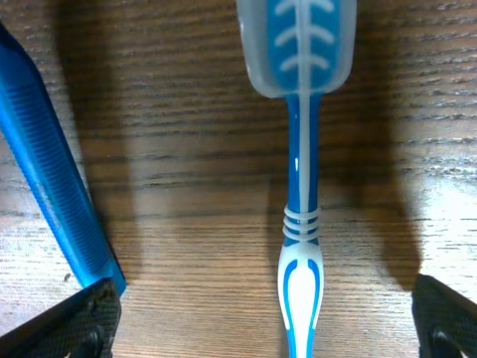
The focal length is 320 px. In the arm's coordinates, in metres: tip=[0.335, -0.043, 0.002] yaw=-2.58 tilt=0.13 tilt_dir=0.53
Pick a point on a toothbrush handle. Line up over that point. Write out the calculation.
Toothbrush handle: at (0, 64)
Spot straight below the gripper: (262, 268)
Gap right in the picture ≈ -0.056 m
Gap up in the picture ≈ 0.065 m
Picture right, in the arm's axes = (cos(yaw), sin(yaw)) = (cos(-2.58), sin(-2.58)) = (-0.846, -0.533)
Picture up, in the arm's axes = (-sin(yaw), cos(yaw)) = (0.533, -0.846)
Move = gap right × picture right + gap up × picture up = -0.056 × (-0.846, -0.533) + 0.065 × (0.533, -0.846) = (0.082, -0.025) m
New position = tip + move = (0.335, -0.043) + (0.082, -0.025) = (0.417, -0.068) m
Distance to move = √(0.082² + (-0.025)²) = 0.086 m
Lined up before the move (within 0.02 m)? 0.086 ≥ 0.02, so no
